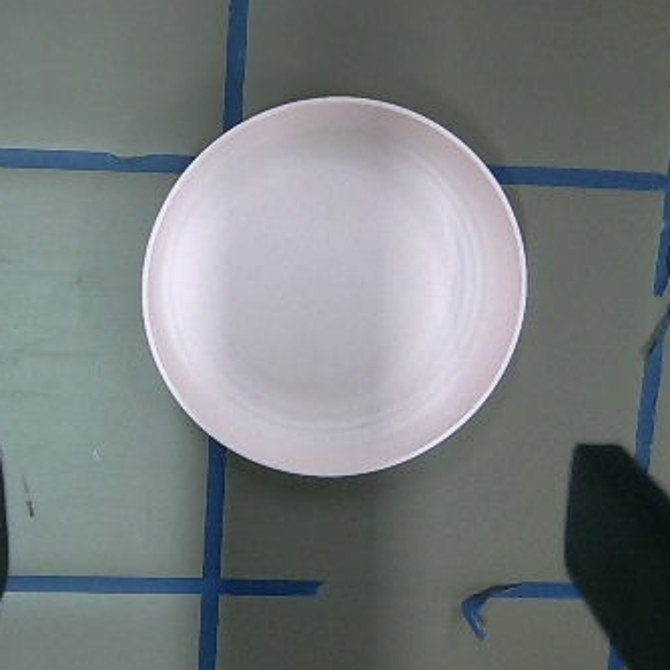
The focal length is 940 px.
what's the side-to-side gap from the fingers to the plate at (336, 259) -> right: 4.4 cm
